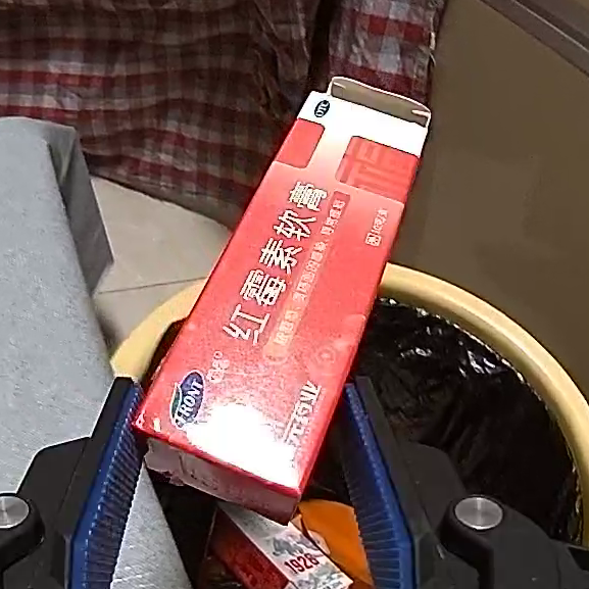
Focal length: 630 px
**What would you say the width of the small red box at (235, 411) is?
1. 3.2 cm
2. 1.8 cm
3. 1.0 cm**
1.

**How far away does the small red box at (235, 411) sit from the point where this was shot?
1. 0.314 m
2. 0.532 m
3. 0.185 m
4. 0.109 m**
4.

